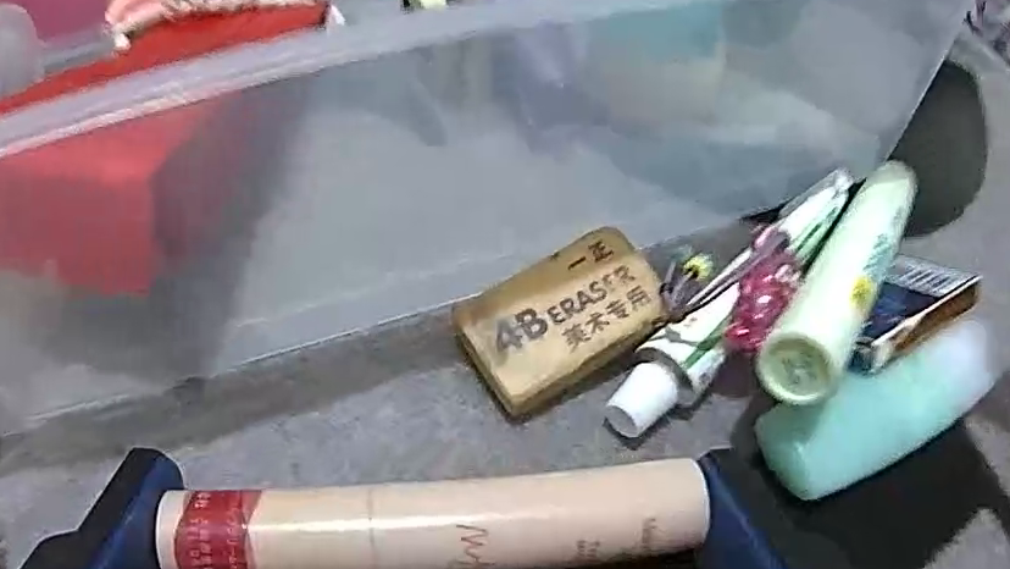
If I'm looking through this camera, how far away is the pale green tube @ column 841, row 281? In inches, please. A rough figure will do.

5 in

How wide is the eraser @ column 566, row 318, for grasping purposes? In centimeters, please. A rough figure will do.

3 cm

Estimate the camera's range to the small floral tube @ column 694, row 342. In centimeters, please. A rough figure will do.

14 cm

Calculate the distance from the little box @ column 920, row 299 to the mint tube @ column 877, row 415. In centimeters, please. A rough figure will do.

3 cm

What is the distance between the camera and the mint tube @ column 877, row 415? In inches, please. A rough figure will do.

5 in

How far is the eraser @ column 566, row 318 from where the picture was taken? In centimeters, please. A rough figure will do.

15 cm

